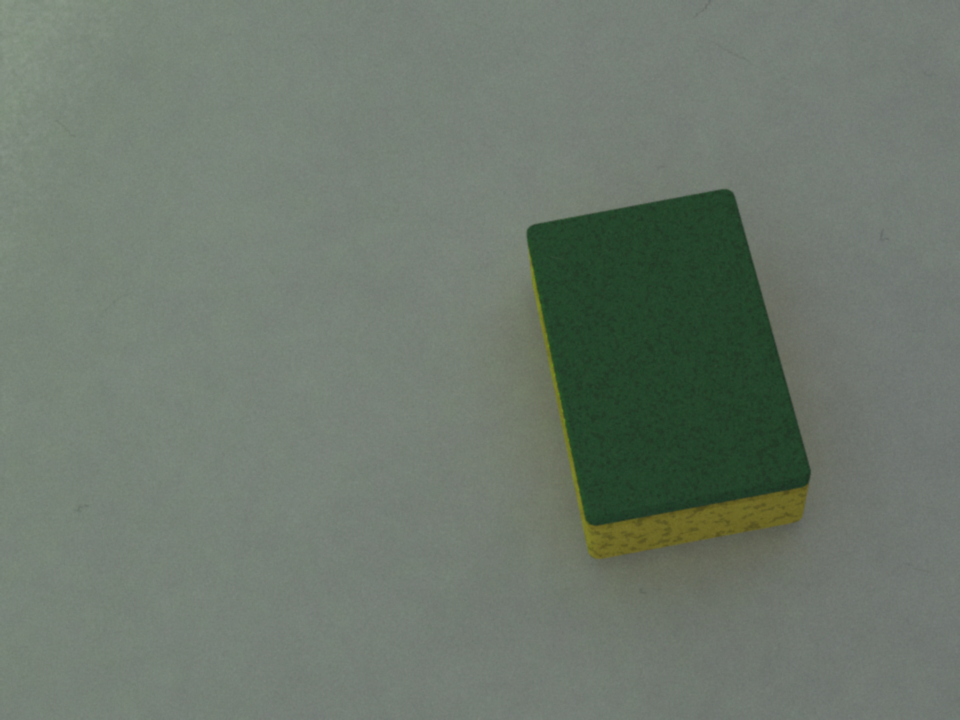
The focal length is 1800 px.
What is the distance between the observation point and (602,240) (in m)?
0.547

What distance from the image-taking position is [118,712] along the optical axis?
20.70 inches

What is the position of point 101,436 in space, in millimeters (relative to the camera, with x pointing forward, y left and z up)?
(568, 120, -24)

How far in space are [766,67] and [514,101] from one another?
8.6 cm

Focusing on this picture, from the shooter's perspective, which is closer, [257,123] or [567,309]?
[567,309]

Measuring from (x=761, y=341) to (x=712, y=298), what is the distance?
2.0 centimetres

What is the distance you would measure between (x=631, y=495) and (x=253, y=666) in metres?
0.123

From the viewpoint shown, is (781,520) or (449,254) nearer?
(781,520)

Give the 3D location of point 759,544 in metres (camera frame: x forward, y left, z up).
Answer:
(0.533, -0.083, -0.055)

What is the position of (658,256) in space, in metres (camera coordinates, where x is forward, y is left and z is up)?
(0.543, -0.054, 0.031)

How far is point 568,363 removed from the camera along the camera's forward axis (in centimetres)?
52.9

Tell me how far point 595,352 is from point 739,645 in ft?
0.310

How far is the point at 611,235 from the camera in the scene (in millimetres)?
548

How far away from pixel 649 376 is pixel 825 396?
0.064 meters

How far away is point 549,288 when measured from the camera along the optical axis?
21.30 inches

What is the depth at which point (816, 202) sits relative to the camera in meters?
0.585

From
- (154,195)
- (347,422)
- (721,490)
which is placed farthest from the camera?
(154,195)

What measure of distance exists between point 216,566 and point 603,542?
0.388 feet

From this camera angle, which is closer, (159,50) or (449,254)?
(449,254)

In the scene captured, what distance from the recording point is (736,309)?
532mm

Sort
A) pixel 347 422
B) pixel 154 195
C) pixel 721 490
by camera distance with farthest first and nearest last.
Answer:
pixel 154 195, pixel 347 422, pixel 721 490

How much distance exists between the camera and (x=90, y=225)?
605 mm

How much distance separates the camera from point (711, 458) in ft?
1.676
